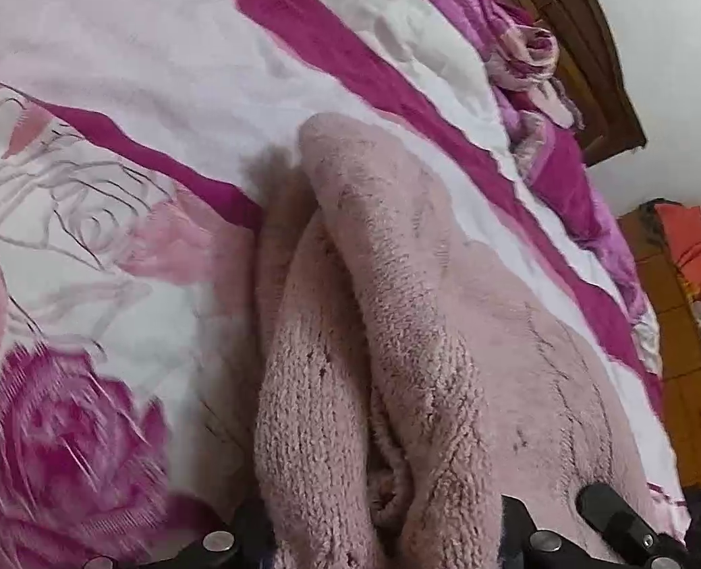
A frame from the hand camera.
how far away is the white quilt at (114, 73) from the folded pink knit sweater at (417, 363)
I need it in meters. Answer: The estimated distance from the white quilt at (114, 73) to the folded pink knit sweater at (417, 363) is 0.175 meters.
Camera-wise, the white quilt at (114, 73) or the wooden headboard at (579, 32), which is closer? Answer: Out of the white quilt at (114, 73) and the wooden headboard at (579, 32), closest to the camera is the white quilt.
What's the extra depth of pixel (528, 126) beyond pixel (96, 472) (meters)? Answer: The camera's distance to pixel (528, 126) is greater than its distance to pixel (96, 472) by 0.593 meters.
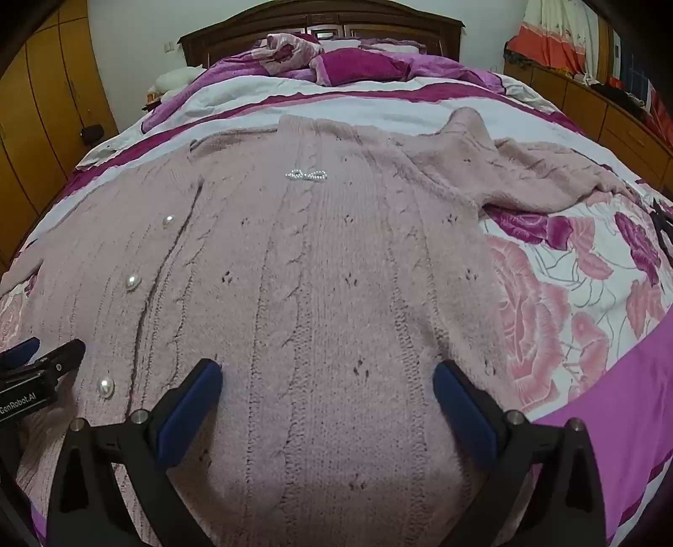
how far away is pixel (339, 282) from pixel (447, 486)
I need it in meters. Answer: The estimated distance from pixel (339, 282) to pixel (447, 486) is 0.110 meters.
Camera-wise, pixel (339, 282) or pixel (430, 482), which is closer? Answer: Out of pixel (339, 282) and pixel (430, 482), closest to the camera is pixel (430, 482).
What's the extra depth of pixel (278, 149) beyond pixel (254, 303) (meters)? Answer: The camera's distance to pixel (278, 149) is greater than its distance to pixel (254, 303) by 0.116 meters.
